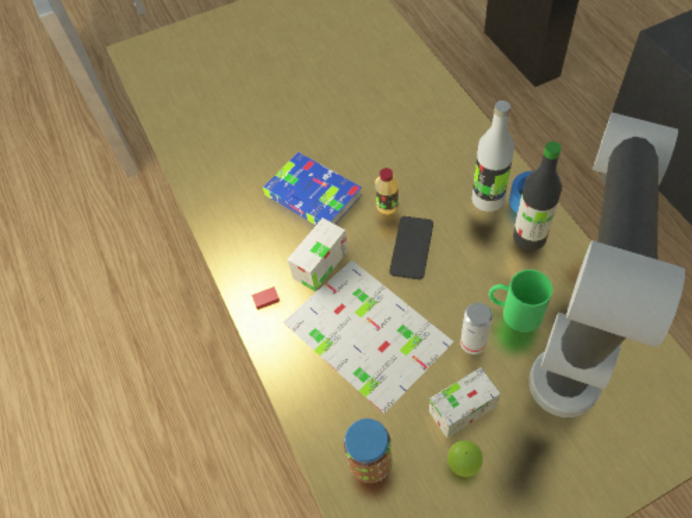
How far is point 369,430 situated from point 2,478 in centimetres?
136.1

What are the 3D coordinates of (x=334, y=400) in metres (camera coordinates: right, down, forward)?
(-0.022, 0.280, 1.361)

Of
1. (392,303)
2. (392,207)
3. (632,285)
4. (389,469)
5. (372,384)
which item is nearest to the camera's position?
(632,285)

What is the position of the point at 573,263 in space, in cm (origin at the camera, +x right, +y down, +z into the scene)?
(50.1, 0.9, 148.1)

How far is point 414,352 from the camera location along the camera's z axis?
4.593 feet

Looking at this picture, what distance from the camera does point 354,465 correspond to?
3.901 ft

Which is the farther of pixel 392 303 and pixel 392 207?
pixel 392 207

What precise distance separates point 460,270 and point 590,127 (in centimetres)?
135.3

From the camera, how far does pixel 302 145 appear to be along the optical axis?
67.91 inches

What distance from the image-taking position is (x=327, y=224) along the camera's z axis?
149.1 centimetres

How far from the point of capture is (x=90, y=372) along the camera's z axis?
85.62 inches

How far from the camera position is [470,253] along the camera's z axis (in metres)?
1.52

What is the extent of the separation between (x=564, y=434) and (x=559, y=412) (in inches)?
1.73

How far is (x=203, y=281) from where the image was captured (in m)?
2.32

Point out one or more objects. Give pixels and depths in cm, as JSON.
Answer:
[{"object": "bottle", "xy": [386, 191], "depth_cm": 152.3}, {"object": "box", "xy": [464, 402], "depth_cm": 126.0}, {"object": "can", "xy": [476, 327], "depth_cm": 128.0}]

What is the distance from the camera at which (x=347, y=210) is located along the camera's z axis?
5.270 feet

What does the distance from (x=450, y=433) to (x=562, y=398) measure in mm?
224
